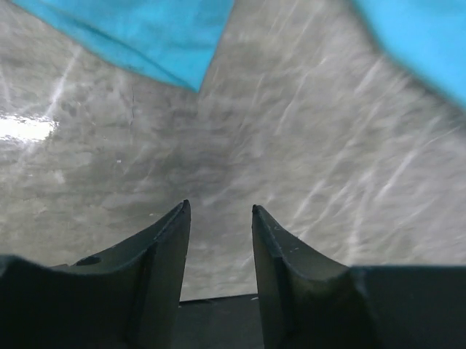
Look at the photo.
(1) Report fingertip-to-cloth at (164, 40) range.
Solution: 0.097 m
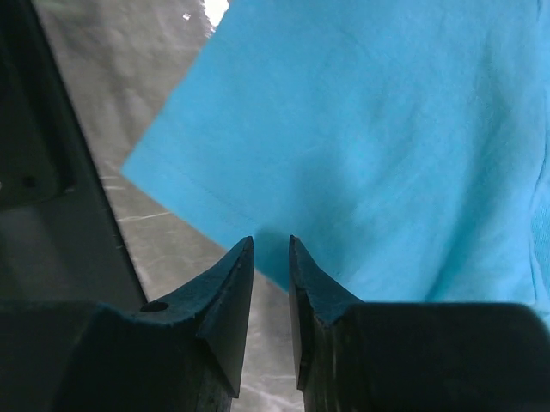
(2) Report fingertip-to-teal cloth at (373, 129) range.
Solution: 0.067 m
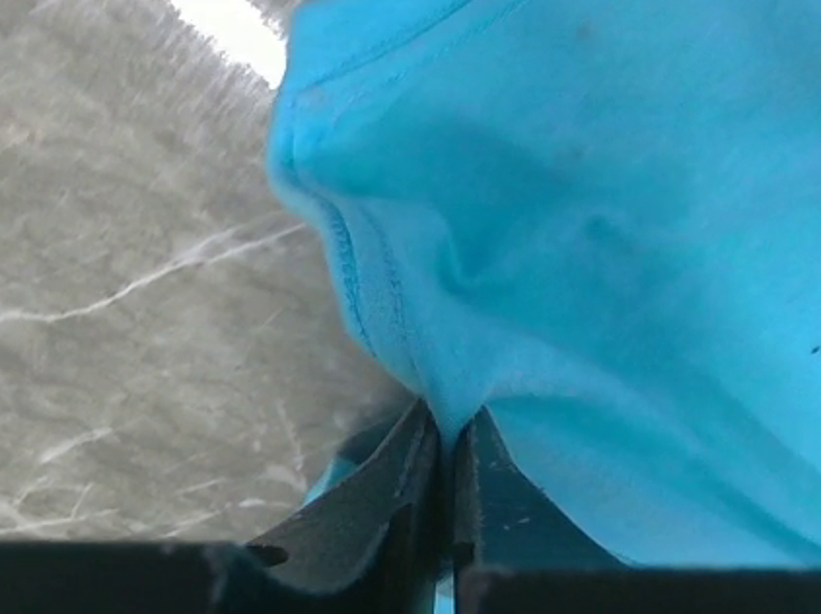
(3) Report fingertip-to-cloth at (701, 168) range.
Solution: 0.091 m
